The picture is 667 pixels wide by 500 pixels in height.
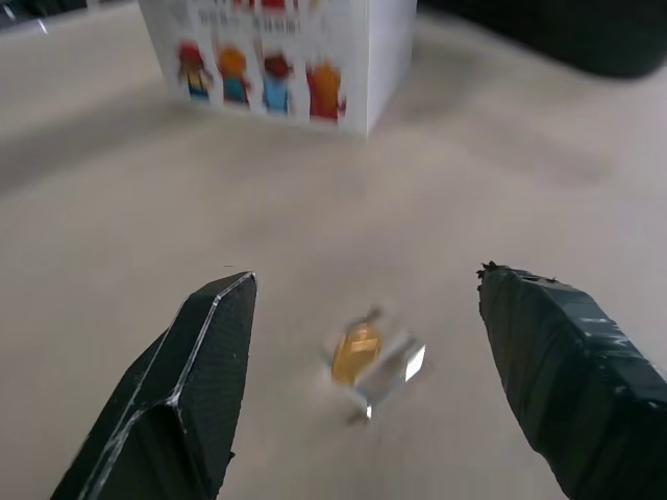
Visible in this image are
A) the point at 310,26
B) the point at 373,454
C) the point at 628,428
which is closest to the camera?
the point at 628,428

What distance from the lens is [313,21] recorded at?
0.725 ft

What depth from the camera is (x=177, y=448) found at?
0.061m

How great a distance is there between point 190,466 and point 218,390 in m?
0.013

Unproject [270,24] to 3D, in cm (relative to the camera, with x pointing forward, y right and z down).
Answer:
(23.1, -3.3, -12.9)

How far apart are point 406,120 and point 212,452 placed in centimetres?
24.5

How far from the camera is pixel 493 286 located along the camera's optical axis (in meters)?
0.096

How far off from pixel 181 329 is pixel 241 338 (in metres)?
0.020

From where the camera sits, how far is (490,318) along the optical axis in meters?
0.097

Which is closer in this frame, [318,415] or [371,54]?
[318,415]

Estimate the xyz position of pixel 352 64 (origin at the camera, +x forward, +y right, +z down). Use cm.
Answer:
(23.2, 1.4, -10.6)

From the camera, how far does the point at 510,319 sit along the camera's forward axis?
8.6cm

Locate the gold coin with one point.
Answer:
(356, 352)

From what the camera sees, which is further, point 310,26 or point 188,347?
point 310,26

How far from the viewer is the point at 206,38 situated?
0.251m

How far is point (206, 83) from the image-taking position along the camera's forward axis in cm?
27.6

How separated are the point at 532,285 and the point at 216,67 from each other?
0.822ft

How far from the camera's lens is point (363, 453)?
119 millimetres
